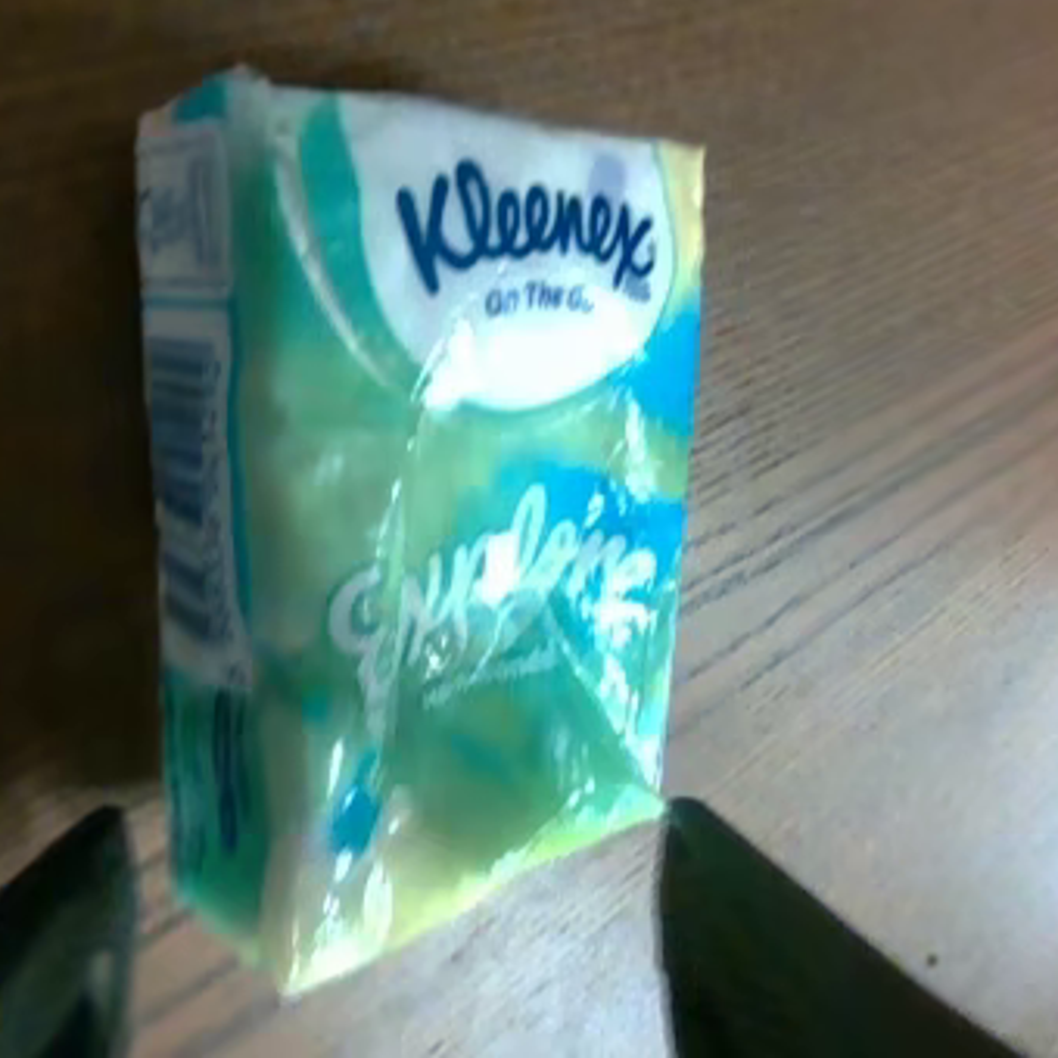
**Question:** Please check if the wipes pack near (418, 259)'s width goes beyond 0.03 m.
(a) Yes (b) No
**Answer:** a

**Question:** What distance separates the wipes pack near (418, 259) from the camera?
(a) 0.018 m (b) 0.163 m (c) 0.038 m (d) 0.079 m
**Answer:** d

